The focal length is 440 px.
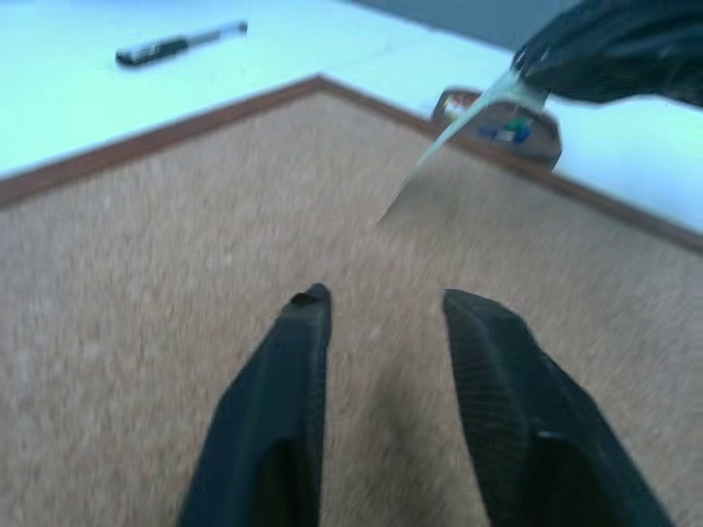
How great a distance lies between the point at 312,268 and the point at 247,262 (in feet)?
0.082

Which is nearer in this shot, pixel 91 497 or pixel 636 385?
pixel 91 497

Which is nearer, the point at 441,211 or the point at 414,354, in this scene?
the point at 414,354

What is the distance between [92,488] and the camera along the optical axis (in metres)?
0.100

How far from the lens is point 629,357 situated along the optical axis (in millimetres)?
160

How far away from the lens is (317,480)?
0.210 ft

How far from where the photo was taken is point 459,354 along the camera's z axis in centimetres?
8.6

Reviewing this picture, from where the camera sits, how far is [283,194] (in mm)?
206

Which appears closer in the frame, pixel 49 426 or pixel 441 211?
pixel 49 426

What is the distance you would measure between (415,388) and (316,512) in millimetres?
74

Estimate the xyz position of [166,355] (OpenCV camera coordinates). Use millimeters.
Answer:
(-57, 28, 130)

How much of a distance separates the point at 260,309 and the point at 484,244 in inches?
4.29

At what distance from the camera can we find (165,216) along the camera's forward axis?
18.0cm

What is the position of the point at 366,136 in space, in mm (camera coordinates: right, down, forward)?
(8, -79, 268)

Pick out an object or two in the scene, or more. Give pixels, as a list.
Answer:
- green note (456, 131)

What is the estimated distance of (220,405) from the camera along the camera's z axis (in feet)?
0.212

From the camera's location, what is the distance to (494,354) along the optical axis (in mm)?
70

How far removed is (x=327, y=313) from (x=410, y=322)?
0.231 ft
